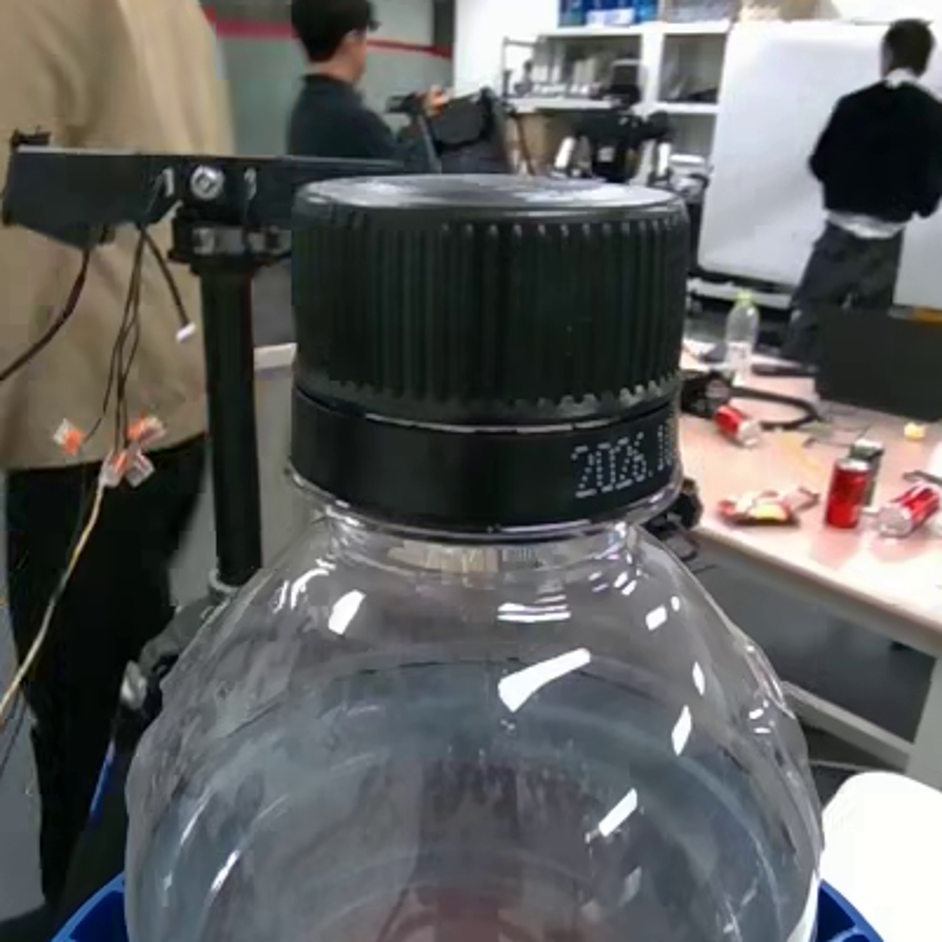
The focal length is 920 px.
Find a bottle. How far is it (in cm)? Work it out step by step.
Location: (743, 325)
Opposite edges: (743, 292), (743, 372)
Apparent span = 372 − 292 = 80 px
Real span ≈ 18.3 cm
Distance = focal length × real span ÷ apparent span = 920 × 18.3 ÷ 80 = 210.4 cm
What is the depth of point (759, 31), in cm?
565.8
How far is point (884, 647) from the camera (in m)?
2.580
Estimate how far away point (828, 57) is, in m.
5.428
